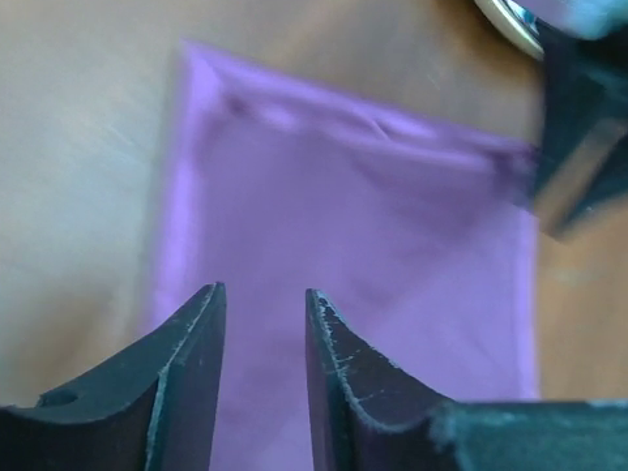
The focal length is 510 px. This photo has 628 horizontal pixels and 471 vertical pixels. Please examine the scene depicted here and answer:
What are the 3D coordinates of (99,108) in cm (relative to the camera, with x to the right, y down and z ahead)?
(-10.3, -6.1, 23.8)

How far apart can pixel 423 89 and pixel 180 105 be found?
0.533 ft

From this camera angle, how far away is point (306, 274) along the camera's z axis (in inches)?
11.02

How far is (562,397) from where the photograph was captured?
1.191 ft

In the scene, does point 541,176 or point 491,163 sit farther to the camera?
point 491,163

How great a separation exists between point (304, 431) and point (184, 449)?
0.630 ft

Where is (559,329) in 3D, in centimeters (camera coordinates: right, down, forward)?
(17.4, 6.6, 36.9)

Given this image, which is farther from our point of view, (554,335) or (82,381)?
(554,335)

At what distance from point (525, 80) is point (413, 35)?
4.10 inches

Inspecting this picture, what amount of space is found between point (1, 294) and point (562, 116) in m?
0.26

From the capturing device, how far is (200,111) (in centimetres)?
26.1

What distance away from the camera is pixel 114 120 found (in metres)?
0.24

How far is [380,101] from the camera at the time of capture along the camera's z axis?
316 millimetres

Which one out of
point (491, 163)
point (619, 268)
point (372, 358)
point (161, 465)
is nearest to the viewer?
point (161, 465)

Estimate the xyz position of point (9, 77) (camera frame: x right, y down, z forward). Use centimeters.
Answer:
(-13.8, -7.2, 22.0)

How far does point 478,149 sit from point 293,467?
232mm

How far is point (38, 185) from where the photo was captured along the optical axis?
0.729ft

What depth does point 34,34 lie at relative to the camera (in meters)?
0.23

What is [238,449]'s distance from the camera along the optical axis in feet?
0.83

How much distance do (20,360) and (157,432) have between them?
17.8 cm

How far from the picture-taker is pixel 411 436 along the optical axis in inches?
1.54

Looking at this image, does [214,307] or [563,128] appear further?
[563,128]

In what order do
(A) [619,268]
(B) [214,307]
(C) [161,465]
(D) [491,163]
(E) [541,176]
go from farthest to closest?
(A) [619,268]
(D) [491,163]
(E) [541,176]
(B) [214,307]
(C) [161,465]
